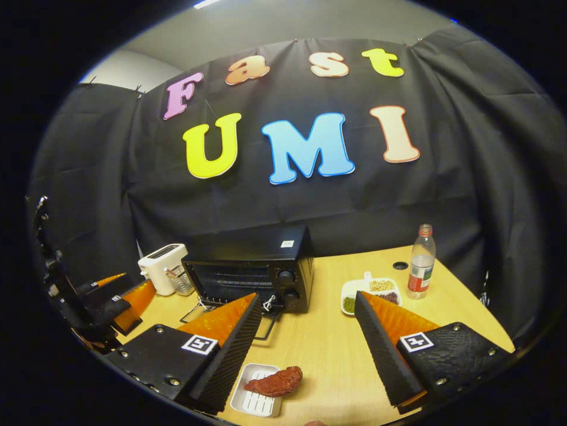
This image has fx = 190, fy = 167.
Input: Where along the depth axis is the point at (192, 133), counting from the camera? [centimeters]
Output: about 80.6 centimeters
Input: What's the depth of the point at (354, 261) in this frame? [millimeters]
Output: about 657 millimeters
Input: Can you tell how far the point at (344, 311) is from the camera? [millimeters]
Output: about 385 millimeters
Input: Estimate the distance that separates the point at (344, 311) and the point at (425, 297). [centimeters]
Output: about 21.9 centimeters
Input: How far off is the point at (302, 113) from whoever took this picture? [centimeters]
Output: about 69.0 centimeters
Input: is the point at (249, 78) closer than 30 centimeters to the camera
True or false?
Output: false
